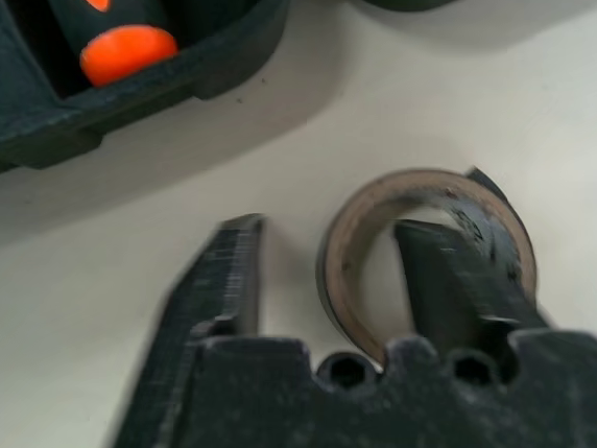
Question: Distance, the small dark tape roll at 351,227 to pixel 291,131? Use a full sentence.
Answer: The straight-line distance between the small dark tape roll at 351,227 and pixel 291,131 is 3.2 cm.

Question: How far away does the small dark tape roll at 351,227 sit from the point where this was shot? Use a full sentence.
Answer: The distance from the camera to the small dark tape roll at 351,227 is 9.7 cm.

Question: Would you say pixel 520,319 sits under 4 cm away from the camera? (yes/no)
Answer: no

